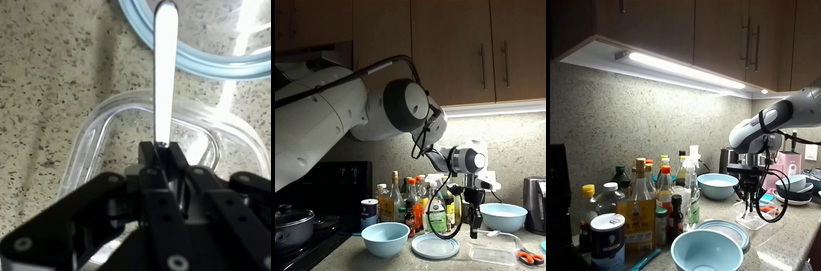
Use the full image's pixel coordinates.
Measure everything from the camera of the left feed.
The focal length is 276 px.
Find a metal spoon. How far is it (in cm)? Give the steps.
Location: (165, 75)
Opposite edges: (153, 73), (174, 73)
Apparent size = 174 − 153 = 21 px
Physical size ≈ 1.1 cm
Distance = focal length × physical size / apparent size = 276 × 1.1 / 21 = 14.5 cm
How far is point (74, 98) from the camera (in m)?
0.23
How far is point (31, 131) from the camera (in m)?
0.24
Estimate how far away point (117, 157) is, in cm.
23.8
